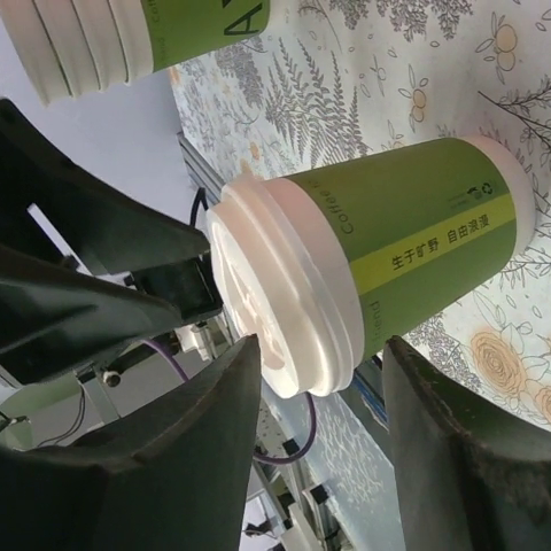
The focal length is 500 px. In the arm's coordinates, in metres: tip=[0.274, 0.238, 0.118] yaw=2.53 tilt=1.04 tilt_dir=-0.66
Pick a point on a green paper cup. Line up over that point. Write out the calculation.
Green paper cup: pixel (357, 241)
Spot straight below the gripper: (347, 329)
Offset right in the image ~ -0.018 m (as if seen from straight overhead; perspective puts the point's pixel right of the landing spot)
Offset up in the image ~ 0.014 m
Image right, in the arm's axes = (cos(yaw), sin(yaw)) = (cos(2.53), sin(2.53)) = (-0.819, 0.574)
Image up, in the arm's axes = (-sin(yaw), cos(yaw)) = (-0.574, -0.819)
Move = offset right * image right + offset up * image up = -0.018 * (-0.819, 0.574) + 0.014 * (-0.574, -0.819) = (0.007, -0.022) m
Goal = tip + move = (0.274, 0.238) + (0.007, -0.022) = (0.281, 0.216) m
Length of the move = sqrt(0.007**2 + (-0.022)**2) = 0.023 m
Lined up before moving (within 0.02 m)? 0.023 >= 0.02, so no
